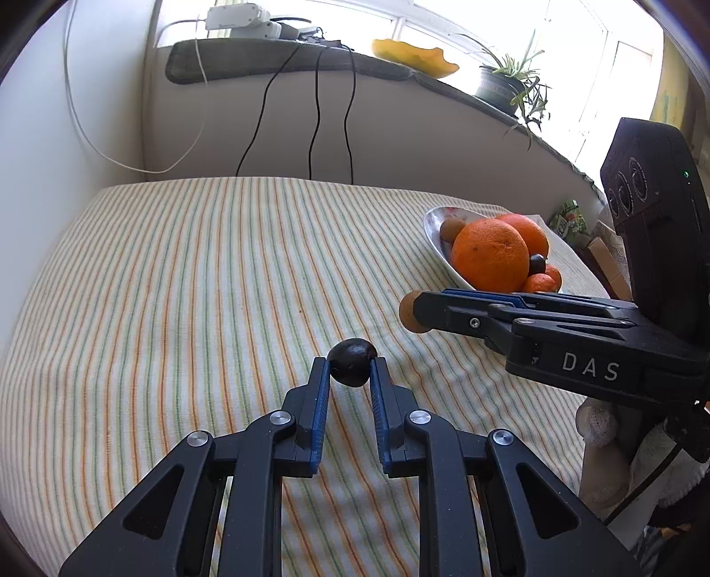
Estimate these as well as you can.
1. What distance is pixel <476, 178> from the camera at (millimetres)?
582 millimetres
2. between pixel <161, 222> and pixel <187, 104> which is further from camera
pixel <187, 104>
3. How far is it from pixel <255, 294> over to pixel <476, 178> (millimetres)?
623 millimetres
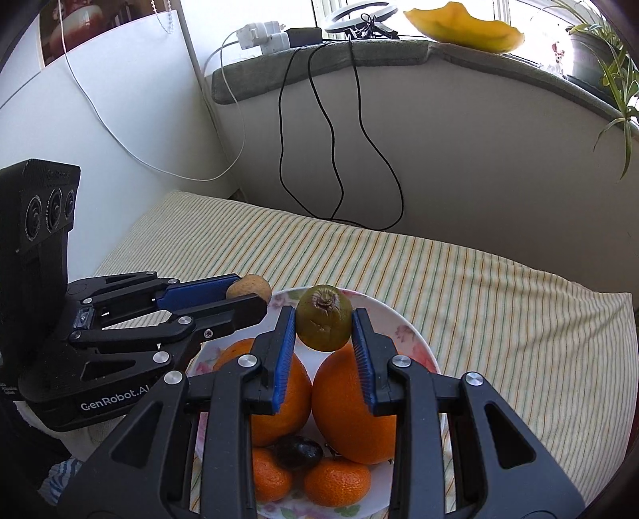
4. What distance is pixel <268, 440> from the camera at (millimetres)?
106 millimetres
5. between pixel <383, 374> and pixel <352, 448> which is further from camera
pixel <352, 448>
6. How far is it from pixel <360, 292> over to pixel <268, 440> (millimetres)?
149 millimetres
